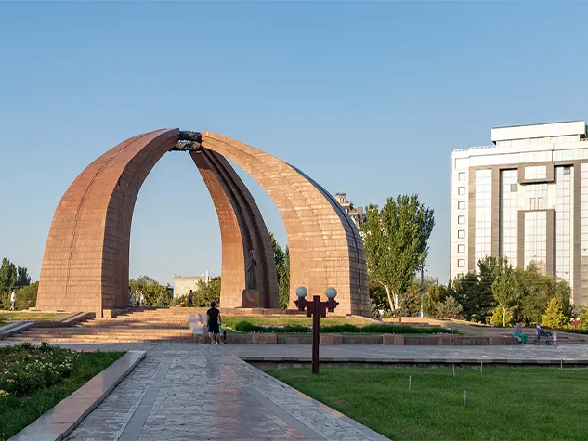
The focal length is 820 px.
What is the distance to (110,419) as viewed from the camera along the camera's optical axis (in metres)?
8.27

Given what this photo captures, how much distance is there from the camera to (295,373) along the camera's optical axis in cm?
1406

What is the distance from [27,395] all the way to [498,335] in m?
19.4

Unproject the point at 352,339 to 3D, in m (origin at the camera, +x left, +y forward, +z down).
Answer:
(-1.59, 22.78, 3.25)

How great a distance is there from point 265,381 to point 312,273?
68.7ft

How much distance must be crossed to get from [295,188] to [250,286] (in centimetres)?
711

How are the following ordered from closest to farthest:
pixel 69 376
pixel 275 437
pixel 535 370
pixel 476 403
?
1. pixel 275 437
2. pixel 476 403
3. pixel 69 376
4. pixel 535 370

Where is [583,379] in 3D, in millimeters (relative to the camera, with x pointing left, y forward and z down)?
(-4699, 13881, 2588)

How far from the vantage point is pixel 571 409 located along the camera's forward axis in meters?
10.1

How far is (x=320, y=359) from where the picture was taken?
16447mm

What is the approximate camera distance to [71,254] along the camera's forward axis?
29984 mm

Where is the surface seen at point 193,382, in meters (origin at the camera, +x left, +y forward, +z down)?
(1.44, 11.76, 2.33)

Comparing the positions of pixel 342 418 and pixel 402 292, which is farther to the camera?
pixel 402 292

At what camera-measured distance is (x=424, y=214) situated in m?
53.0

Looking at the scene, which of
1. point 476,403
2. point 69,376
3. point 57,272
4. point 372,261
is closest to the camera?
point 476,403

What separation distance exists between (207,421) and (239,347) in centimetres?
1220

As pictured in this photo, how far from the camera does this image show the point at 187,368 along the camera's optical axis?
14198 mm

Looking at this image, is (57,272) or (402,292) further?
(402,292)

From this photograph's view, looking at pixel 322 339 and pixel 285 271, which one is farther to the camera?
pixel 285 271

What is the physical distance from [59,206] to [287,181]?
9049mm

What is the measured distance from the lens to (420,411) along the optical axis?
9547 mm

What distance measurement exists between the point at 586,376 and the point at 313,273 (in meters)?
19.1

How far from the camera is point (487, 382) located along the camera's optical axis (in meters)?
12.8
